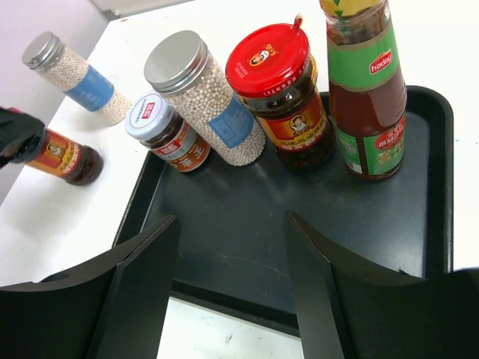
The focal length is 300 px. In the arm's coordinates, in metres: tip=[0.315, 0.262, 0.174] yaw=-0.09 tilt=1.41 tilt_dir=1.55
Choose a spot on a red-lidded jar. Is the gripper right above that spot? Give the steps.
Red-lidded jar: at (272, 71)
Spot straight below the gripper: (307, 277)
Offset right in the picture ≈ 0.025 m (measured parallel to the ground, though from here the point appears left of the landing spot)
Offset up in the picture ≈ 0.112 m
Picture right, in the arm's axes = (cos(yaw), sin(yaw)) = (cos(-0.09), sin(-0.09)) = (0.996, -0.090)
Picture up, in the arm's axes = (-sin(yaw), cos(yaw)) = (0.090, 0.996)
Move = offset right × picture right + offset up × picture up = 0.025 × (0.996, -0.090) + 0.112 × (0.090, 0.996) = (0.035, 0.109) m
Target = tip + move = (0.315, 0.262) + (0.035, 0.109) = (0.350, 0.371) m
Distance to move = √(0.035² + 0.109²) = 0.114 m
Lined up (within 0.02 m)? 0.114 ≥ 0.02, so no
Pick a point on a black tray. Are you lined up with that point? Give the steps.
Black tray: at (394, 221)
Spot straight below the gripper: (307, 277)
Offset right in the picture ≈ 0.084 m
Offset up in the picture ≈ 0.040 m
Picture right, in the arm's axes = (cos(yaw), sin(yaw)) = (cos(-0.09), sin(-0.09)) = (0.996, -0.090)
Picture up, in the arm's axes = (-sin(yaw), cos(yaw)) = (0.090, 0.996)
Move = offset right × picture right + offset up × picture up = 0.084 × (0.996, -0.090) + 0.040 × (0.090, 0.996) = (0.087, 0.032) m
Target = tip + move = (0.315, 0.262) + (0.087, 0.032) = (0.402, 0.294) m
Distance to move = √(0.087² + 0.032²) = 0.093 m
Lined up (within 0.02 m)? 0.093 ≥ 0.02, so no
